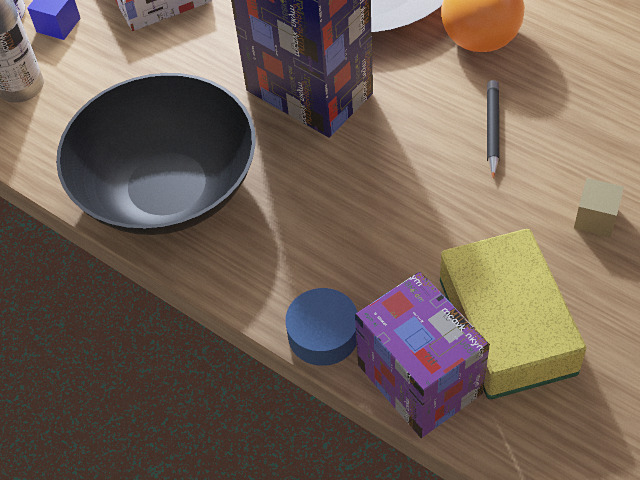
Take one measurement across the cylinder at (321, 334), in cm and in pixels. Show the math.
Actual span ≈ 5.9 cm
Endpoints: (321, 288), (321, 365)
Span in pixels = 365 - 288 = 77 px
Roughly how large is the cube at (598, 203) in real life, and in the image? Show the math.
Actual span ≈ 4.1 cm
Endpoints: (592, 232), (604, 182)
Span in pixels = √((604 - 592)² + (232 - 182)²) = 51 px
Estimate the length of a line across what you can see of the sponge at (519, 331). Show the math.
Actual span ≈ 11.7 cm
Endpoints: (483, 240), (541, 385)
Span in pixels = √((541 - 483)² + (385 - 240)²) = 156 px
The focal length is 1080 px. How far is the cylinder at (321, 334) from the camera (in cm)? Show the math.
Depth = focal length × actual span / span in pixels = 1080 × 5.9 / 77 = 82.8 cm
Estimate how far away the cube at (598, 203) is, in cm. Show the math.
Depth = focal length × actual span / span in pixels = 1080 × 4.1 / 51 = 86.8 cm
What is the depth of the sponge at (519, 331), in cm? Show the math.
Depth = focal length × actual span / span in pixels = 1080 × 11.7 / 156 = 81.0 cm
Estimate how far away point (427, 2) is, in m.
1.004
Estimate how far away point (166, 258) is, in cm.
87.6
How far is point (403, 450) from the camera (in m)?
0.794
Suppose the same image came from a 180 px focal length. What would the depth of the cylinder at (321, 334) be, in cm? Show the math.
Depth = focal length × actual span / span in pixels = 180 × 5.9 / 77 = 13.8 cm
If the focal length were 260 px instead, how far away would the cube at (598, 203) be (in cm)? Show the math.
Depth = focal length × actual span / span in pixels = 260 × 4.1 / 51 = 20.9 cm
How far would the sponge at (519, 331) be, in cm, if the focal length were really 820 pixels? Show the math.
Depth = focal length × actual span / span in pixels = 820 × 11.7 / 156 = 61.5 cm
